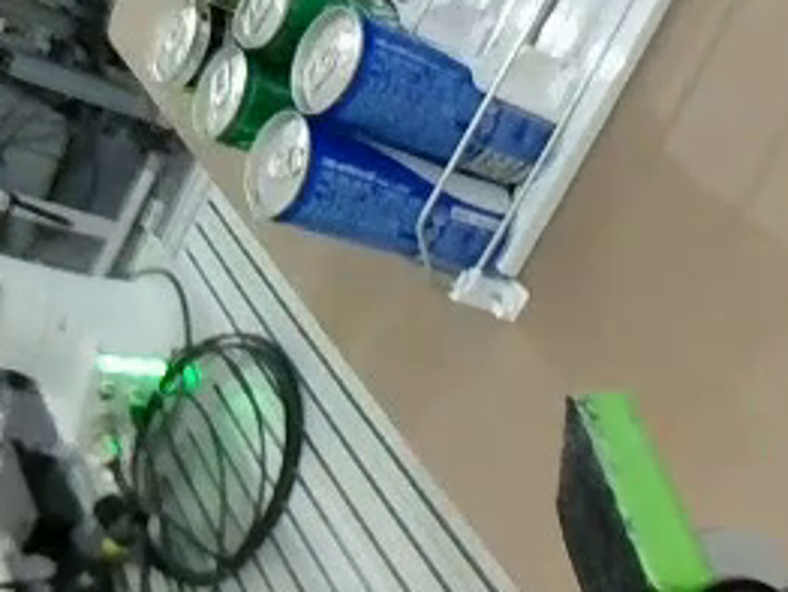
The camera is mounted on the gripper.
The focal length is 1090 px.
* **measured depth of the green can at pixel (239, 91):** 22 inches.
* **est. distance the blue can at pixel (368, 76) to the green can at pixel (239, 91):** 4 inches.
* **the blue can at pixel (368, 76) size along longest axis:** 5 inches.
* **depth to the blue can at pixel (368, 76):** 19 inches.
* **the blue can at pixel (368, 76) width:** 2 inches.
